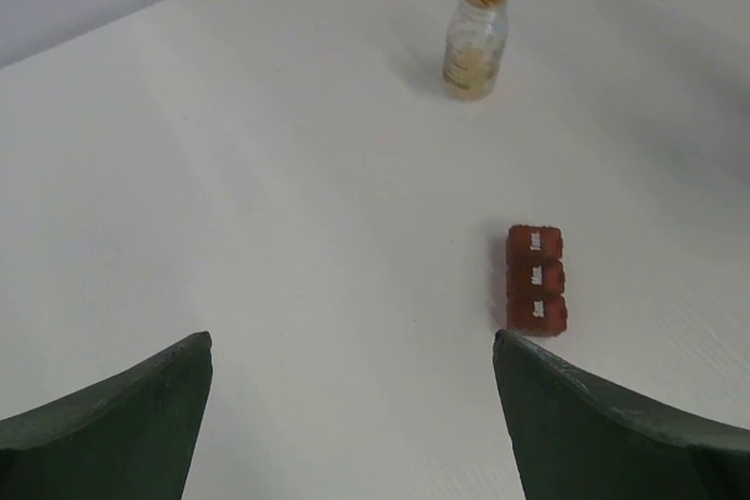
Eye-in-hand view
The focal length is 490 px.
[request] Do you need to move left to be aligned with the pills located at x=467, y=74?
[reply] no
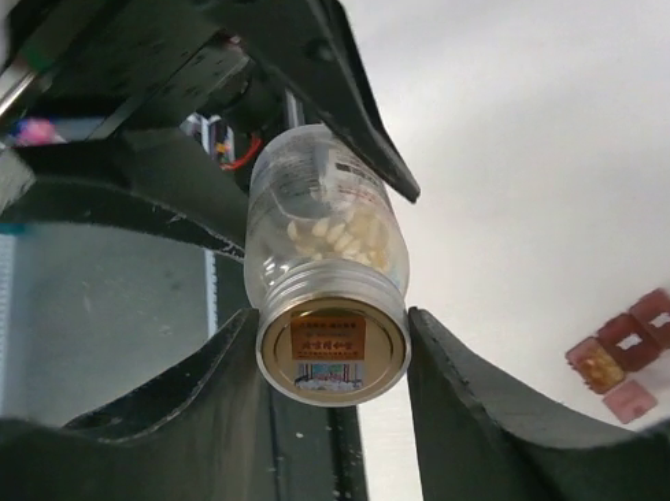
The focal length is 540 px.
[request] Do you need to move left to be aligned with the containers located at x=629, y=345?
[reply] no
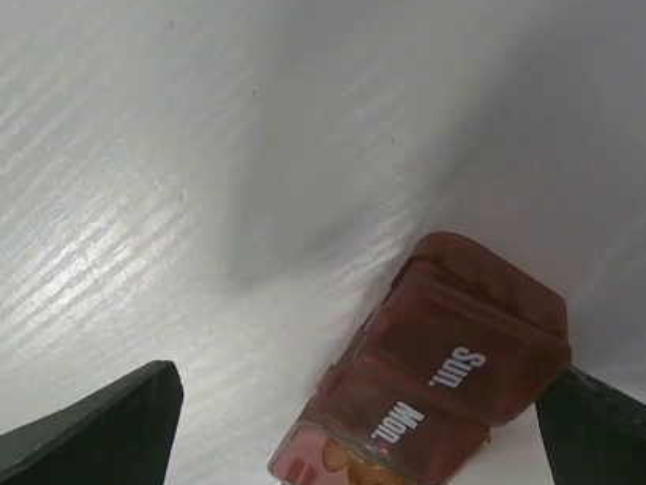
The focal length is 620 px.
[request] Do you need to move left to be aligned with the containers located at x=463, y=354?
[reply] no
